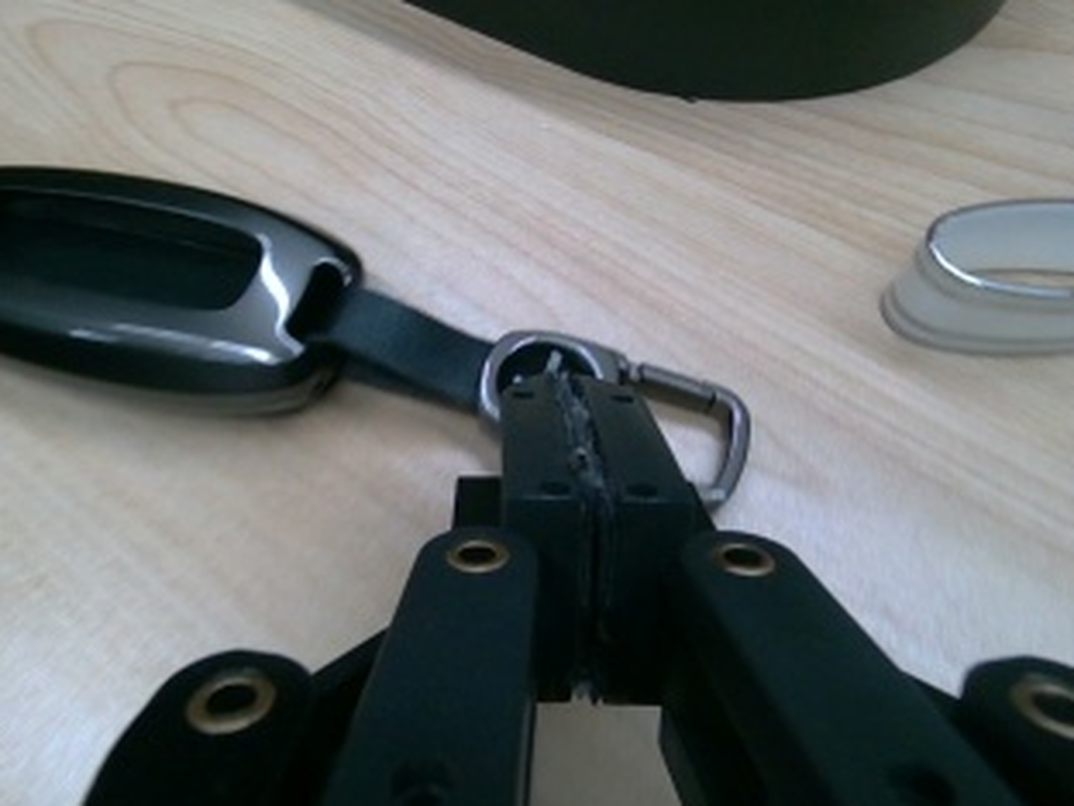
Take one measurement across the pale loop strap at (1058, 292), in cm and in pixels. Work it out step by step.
Physical size ≈ 2.5 cm
Endpoints: (1058, 201), (1058, 349)
Size in the image = 349 − 201 = 148 px
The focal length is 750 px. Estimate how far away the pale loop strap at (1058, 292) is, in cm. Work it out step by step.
Distance from the camera = focal length × physical size ÷ size in the image = 750 × 2.5 ÷ 148 = 12.7 cm
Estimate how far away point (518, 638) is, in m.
0.06
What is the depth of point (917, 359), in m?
0.13
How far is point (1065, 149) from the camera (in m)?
0.15
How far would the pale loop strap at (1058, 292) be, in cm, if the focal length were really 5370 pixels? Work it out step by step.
Distance from the camera = focal length × physical size ÷ size in the image = 5370 × 2.5 ÷ 148 = 90.7 cm
